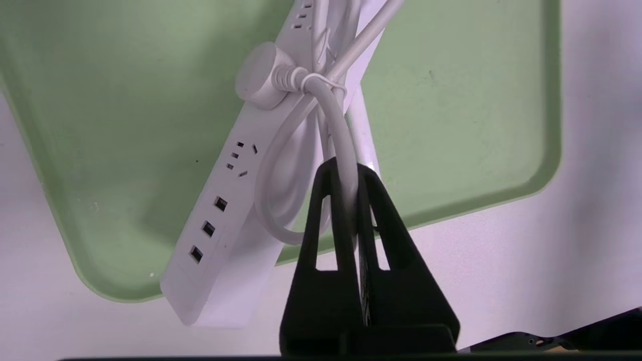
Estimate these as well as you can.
Need the farther of the surface at column 613, row 160 and the surface at column 144, row 111 from the camera. -> Checking the surface at column 613, row 160 against the surface at column 144, row 111, the farther from the camera turns out to be the surface at column 613, row 160.
Need the farther of the surface at column 629, row 160 and the surface at column 358, row 187 from the camera. -> Checking the surface at column 629, row 160 against the surface at column 358, row 187, the farther from the camera turns out to be the surface at column 629, row 160.
Need the farther of the surface at column 20, row 174 and the surface at column 155, row 326 from the camera. -> Checking the surface at column 20, row 174 against the surface at column 155, row 326, the farther from the camera turns out to be the surface at column 155, row 326.
